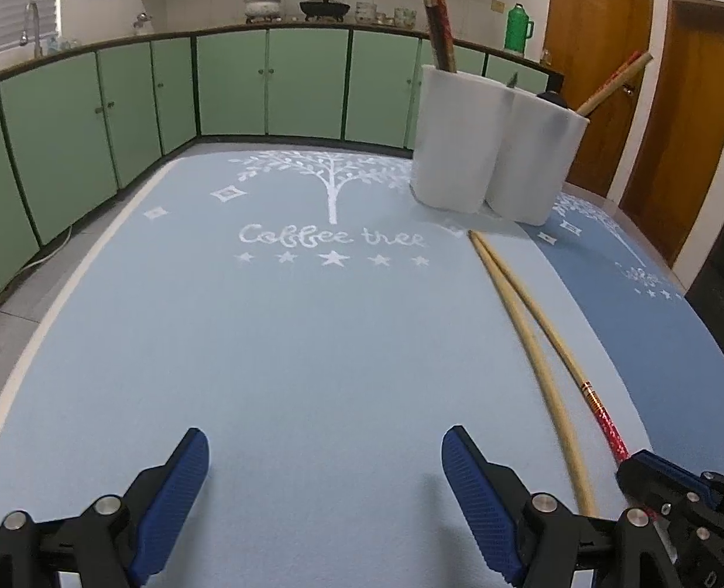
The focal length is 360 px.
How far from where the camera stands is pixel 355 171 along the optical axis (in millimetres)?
349

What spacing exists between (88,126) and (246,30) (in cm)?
109.9

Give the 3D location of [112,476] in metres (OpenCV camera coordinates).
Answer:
(-0.097, 0.070, 0.102)

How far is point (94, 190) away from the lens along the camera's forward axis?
1174mm

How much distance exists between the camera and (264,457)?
4.84 inches

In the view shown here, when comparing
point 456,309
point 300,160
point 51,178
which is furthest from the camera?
point 51,178

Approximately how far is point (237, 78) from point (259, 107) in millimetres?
239

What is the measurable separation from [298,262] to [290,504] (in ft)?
0.476

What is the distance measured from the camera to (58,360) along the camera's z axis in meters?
0.136

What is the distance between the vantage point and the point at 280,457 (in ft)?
0.407

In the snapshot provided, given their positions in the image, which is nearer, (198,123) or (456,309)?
(456,309)

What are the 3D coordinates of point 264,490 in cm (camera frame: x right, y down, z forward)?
(-3.4, 7.1, 11.3)

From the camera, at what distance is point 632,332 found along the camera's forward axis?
22.0cm

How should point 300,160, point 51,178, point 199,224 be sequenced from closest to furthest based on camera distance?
point 199,224
point 300,160
point 51,178

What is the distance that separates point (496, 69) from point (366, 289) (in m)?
2.028

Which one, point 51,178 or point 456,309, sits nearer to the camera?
point 456,309

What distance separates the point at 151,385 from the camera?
13.8cm

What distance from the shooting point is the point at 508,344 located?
0.189 meters

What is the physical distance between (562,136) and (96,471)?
0.385 metres

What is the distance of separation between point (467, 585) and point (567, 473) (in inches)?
2.83

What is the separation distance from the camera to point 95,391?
0.129 metres

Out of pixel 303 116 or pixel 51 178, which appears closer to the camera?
pixel 51 178

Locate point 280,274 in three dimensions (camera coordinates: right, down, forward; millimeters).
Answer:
(-48, -12, 209)
